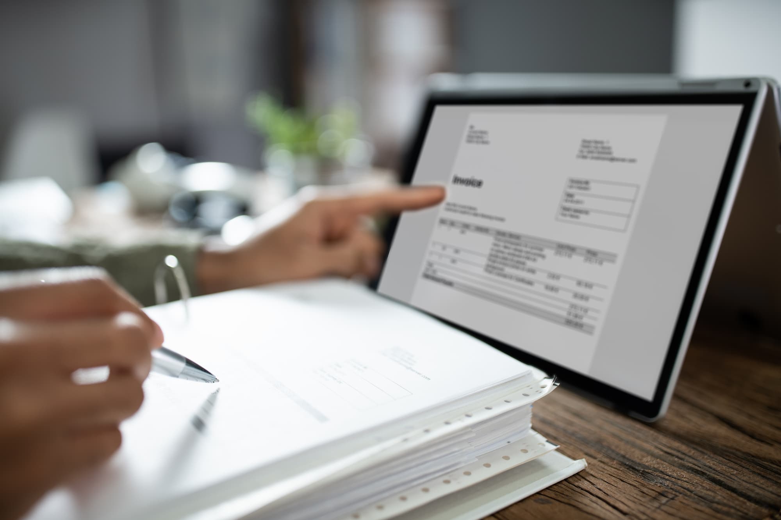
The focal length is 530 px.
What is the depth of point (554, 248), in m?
0.446
